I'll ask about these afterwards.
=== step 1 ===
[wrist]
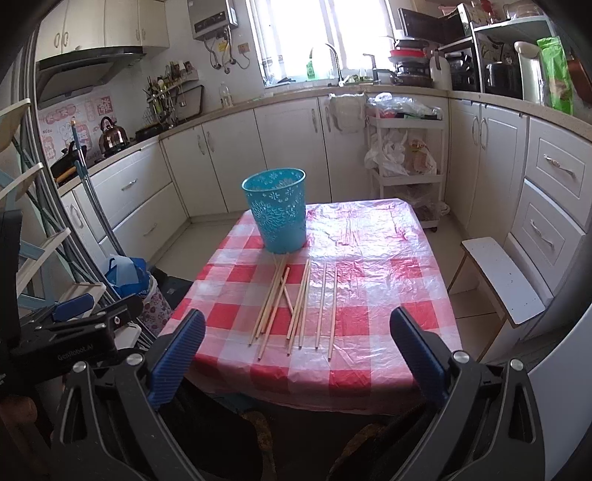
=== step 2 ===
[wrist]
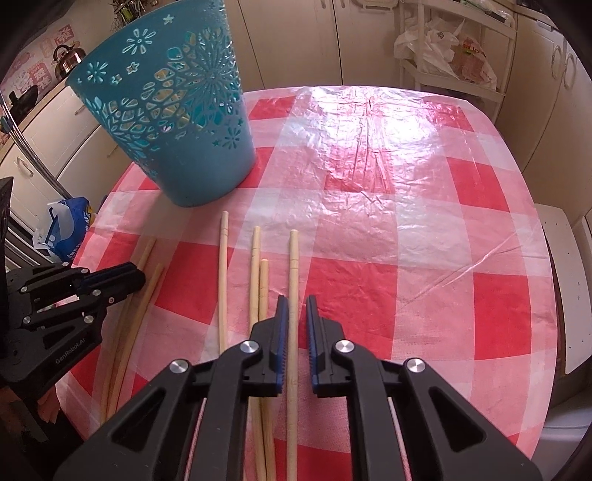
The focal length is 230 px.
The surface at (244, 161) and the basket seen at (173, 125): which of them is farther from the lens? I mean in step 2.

the surface at (244, 161)

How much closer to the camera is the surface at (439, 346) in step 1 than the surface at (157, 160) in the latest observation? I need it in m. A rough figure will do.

0.05 meters

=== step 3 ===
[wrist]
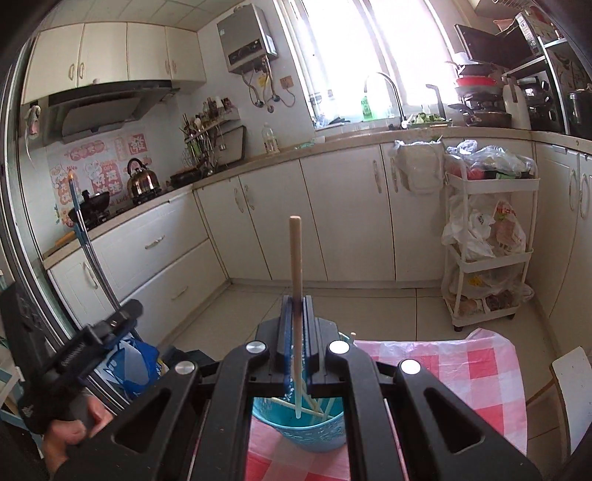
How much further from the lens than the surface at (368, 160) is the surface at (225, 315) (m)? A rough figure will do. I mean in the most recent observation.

0.43 meters

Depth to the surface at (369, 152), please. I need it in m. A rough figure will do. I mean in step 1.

0.98 meters

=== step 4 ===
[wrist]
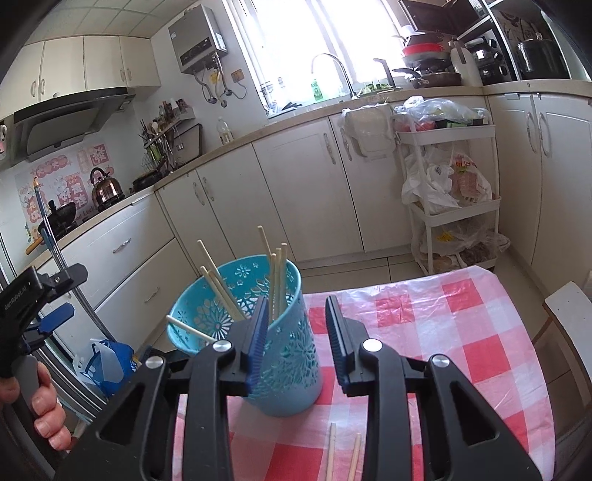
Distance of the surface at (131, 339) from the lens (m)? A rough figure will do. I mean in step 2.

0.13 meters

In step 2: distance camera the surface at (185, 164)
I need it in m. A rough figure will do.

0.14 meters

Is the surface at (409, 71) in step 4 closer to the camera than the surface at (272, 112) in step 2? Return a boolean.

false

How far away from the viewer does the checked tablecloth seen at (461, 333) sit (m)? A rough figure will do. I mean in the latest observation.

0.22 meters

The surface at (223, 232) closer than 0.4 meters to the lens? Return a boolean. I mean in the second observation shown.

true

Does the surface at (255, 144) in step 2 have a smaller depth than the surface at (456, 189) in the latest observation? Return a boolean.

true

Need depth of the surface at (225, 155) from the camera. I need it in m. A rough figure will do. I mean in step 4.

1.02 meters

